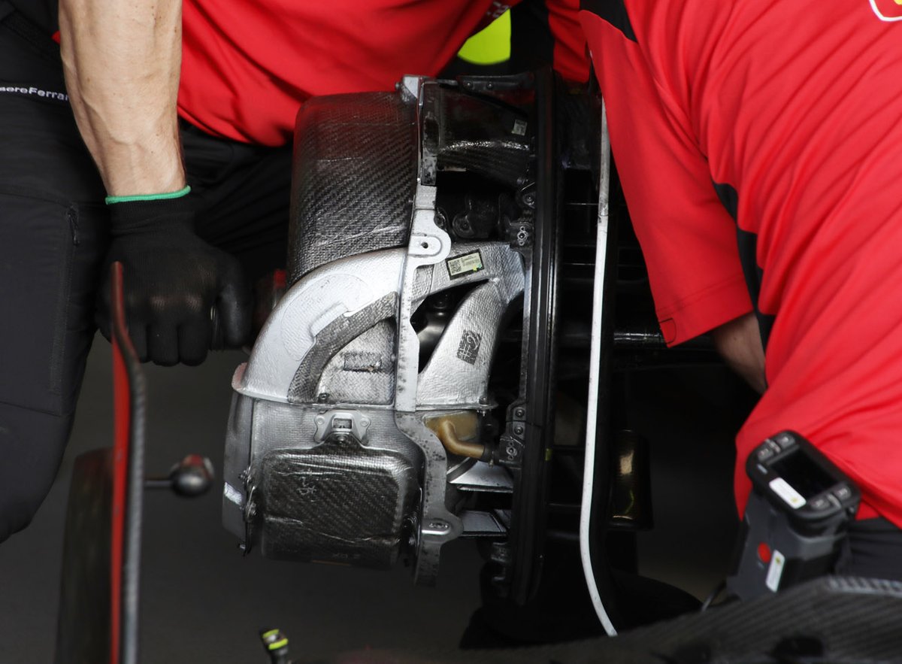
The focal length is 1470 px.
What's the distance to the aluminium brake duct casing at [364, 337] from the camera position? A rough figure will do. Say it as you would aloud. One hundred twenty-five centimetres
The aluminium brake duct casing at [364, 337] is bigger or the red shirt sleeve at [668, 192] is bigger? The aluminium brake duct casing
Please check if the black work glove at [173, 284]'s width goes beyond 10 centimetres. Yes
